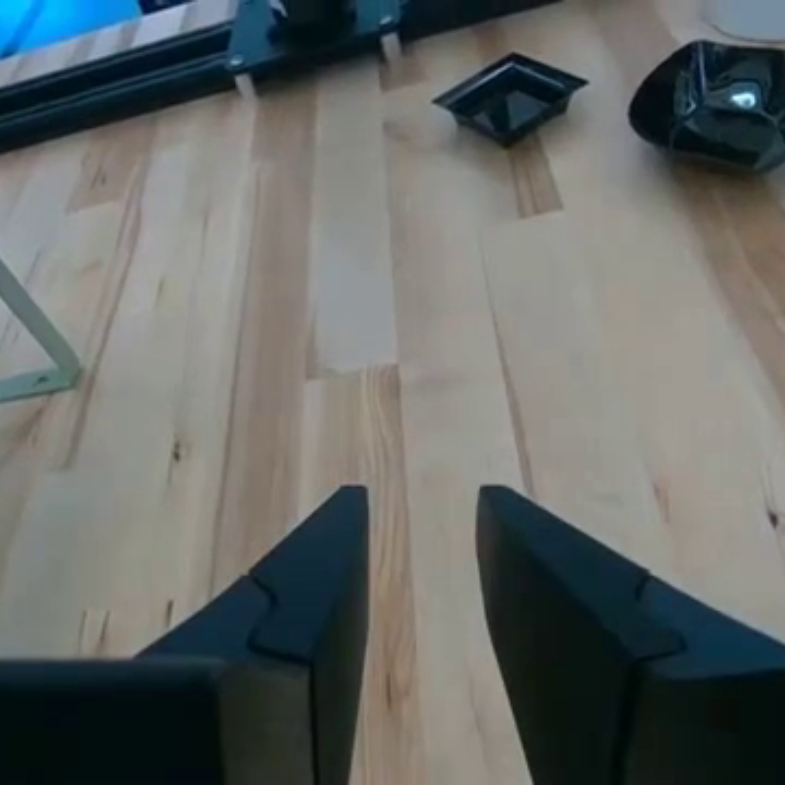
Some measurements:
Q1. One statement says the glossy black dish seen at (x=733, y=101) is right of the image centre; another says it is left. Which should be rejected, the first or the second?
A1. the second

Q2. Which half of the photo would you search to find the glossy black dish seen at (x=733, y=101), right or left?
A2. right

